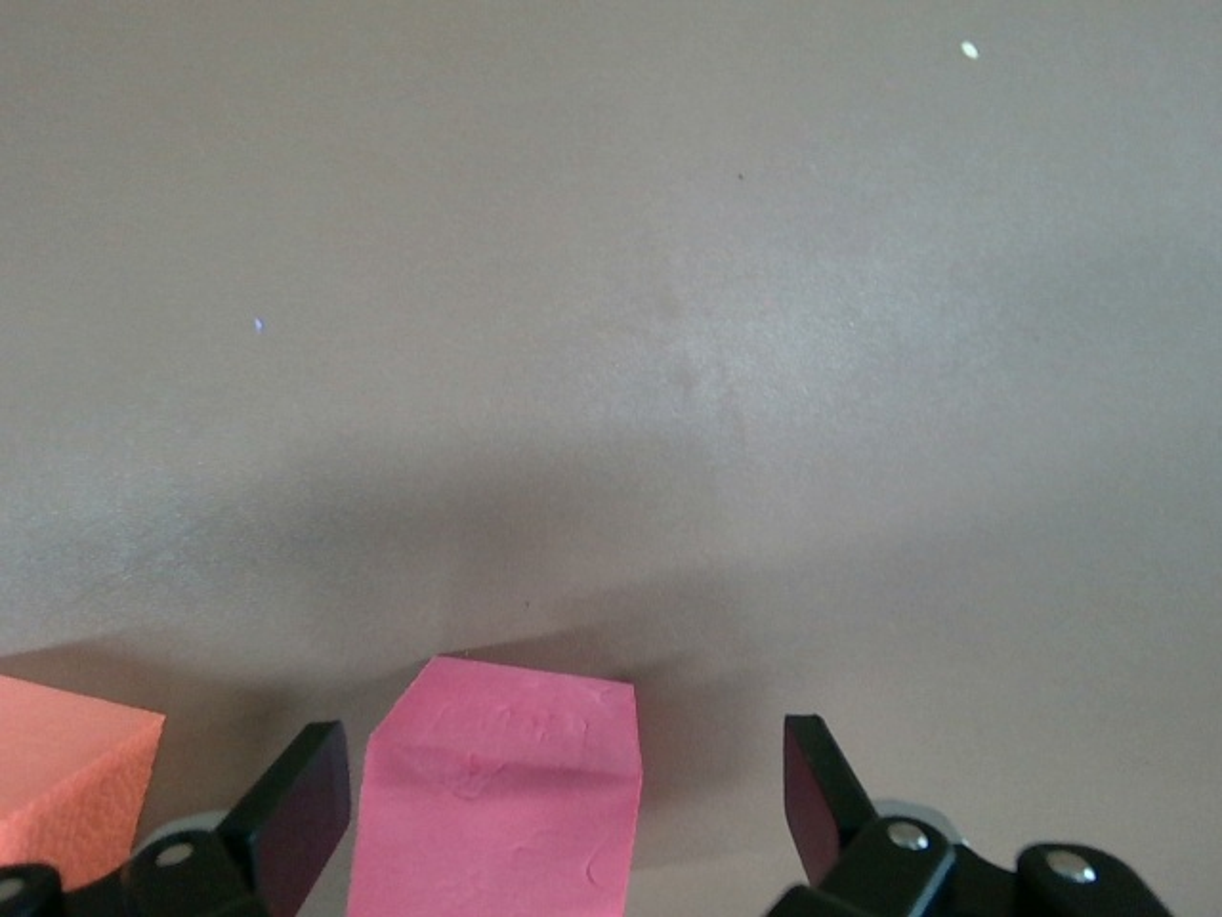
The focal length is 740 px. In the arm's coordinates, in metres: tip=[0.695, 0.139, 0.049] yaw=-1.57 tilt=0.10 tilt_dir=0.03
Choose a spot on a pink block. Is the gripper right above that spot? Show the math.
Pink block: at (503, 772)
Spot straight below the gripper: (571, 698)
Error right in the image ~ -0.013 m
Error up in the image ~ -0.007 m
Image right, in the arm's axes = (cos(yaw), sin(yaw)) = (cos(-1.57), sin(-1.57)) = (0.001, -1.000)
Image up, in the arm's axes = (-sin(yaw), cos(yaw)) = (1.000, 0.001)
Move = error right * image right + error up * image up = -0.013 * (0.001, -1.000) + (-0.007) * (1.000, 0.001) = (-0.007, 0.013) m
Target = tip + move = (0.695, 0.139) + (-0.007, 0.013) = (0.688, 0.152) m
Distance to move = sqrt((-0.007)**2 + 0.013**2) = 0.015 m
Lined up (within 0.02 m)? 0.015 < 0.02, so yes
